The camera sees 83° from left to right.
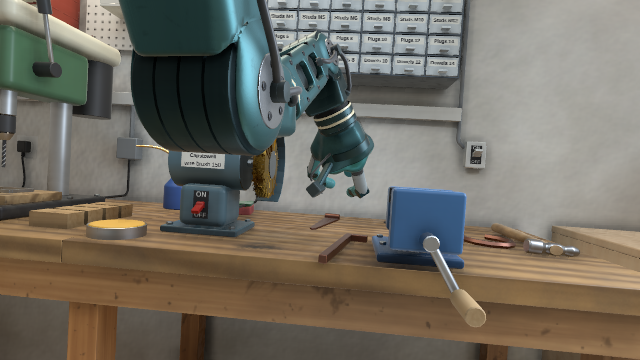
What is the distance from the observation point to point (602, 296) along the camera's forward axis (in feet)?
1.777

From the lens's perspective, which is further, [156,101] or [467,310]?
[467,310]

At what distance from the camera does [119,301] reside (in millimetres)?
647

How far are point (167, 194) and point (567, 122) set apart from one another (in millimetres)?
1221

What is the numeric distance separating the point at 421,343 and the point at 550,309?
2.173 ft

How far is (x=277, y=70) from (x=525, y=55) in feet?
3.716

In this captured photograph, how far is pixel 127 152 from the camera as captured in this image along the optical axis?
3.910ft

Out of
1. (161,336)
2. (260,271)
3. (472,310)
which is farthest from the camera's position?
(161,336)

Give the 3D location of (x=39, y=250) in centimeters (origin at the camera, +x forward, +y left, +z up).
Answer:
(62.1, 47.8, -12.0)

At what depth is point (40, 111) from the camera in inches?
49.64

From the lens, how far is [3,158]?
0.837 m

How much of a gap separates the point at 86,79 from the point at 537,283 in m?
1.167

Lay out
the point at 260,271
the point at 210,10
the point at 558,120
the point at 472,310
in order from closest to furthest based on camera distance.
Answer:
the point at 210,10, the point at 472,310, the point at 260,271, the point at 558,120

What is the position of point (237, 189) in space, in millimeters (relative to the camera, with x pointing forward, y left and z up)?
(775, 175, -20)

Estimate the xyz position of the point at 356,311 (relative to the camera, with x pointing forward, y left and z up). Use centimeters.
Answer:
(61.0, -6.1, -22.0)

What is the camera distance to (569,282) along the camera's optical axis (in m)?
0.549

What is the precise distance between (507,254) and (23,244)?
890 mm

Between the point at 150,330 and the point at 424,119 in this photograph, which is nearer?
the point at 424,119

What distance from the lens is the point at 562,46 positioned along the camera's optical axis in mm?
1104

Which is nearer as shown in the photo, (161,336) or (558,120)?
(558,120)

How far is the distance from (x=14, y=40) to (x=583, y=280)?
1.194 meters

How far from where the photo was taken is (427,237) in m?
0.520

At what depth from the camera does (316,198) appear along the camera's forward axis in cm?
118.2
